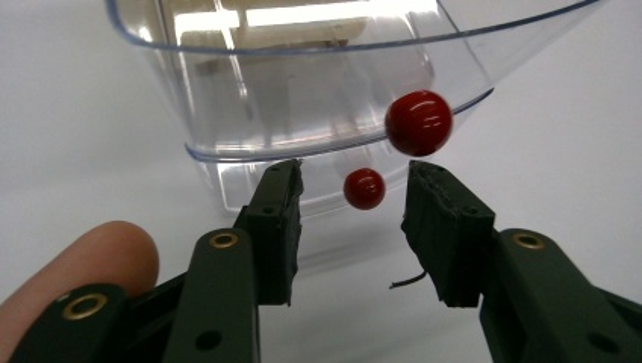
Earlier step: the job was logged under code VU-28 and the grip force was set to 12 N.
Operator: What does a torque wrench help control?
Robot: How tightly a fastener is turned
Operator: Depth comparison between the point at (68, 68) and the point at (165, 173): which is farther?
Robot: The point at (68, 68) is further away.
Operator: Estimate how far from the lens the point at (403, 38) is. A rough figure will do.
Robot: Roughly 10 inches from the viewpoint.
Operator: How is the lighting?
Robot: The scene is fairly evenly lit, with bright reflections on the shiny surfaces.
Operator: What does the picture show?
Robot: Two dark gripper jaws are near two shiny red balls and a clear plastic container, with a fingertip visible at the left.
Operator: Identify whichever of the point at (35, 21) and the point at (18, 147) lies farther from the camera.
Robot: The point at (35, 21) is further away.
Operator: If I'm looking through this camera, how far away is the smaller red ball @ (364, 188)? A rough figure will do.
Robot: Somewhere near 5 inches.
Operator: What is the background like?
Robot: A plain, pale whitish surface
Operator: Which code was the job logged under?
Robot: The job was logged under code VU-28.
